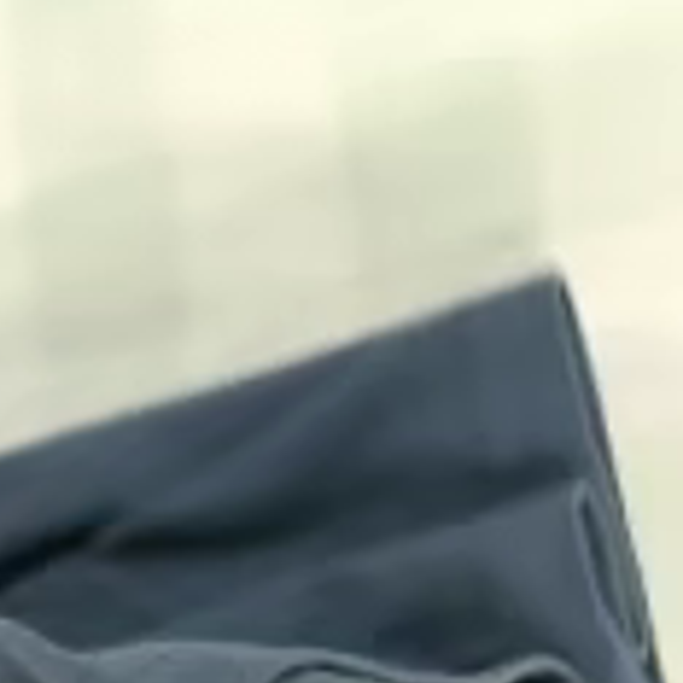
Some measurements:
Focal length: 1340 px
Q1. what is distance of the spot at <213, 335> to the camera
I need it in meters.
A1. about 0.296 metres

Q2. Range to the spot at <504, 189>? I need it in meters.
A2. about 0.282 metres

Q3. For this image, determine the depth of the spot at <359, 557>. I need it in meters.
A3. about 0.271 metres

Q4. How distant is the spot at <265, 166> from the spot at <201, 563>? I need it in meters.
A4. about 0.088 metres

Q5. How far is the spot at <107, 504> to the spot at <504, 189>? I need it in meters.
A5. about 0.107 metres

